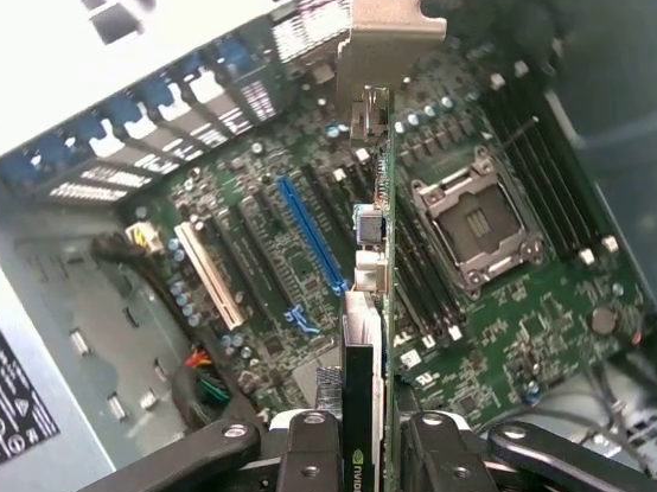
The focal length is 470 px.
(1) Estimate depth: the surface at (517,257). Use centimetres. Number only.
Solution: 35.2
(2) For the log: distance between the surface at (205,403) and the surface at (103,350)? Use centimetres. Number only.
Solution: 7.7
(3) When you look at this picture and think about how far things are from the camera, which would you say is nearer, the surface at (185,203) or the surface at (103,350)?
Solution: surface at (103,350)
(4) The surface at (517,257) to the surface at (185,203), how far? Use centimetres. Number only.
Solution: 25.6
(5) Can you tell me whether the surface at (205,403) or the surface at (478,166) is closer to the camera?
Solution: surface at (205,403)
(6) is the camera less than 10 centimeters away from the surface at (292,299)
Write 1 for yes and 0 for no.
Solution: 0
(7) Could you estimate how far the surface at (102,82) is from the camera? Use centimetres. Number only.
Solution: 20.4
